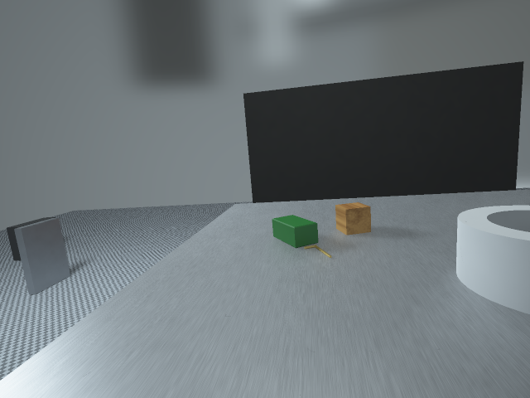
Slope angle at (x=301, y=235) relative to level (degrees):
90
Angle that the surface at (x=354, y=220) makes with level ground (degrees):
90
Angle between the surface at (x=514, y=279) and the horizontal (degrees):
90
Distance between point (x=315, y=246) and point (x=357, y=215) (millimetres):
77
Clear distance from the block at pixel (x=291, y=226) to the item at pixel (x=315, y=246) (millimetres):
6
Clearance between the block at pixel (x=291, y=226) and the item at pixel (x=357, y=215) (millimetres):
46
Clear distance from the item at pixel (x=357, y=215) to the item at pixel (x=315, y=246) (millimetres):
56
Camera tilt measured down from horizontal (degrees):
10
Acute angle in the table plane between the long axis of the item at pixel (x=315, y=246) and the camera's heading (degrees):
14
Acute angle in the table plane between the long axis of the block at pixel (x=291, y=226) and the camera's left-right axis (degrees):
65
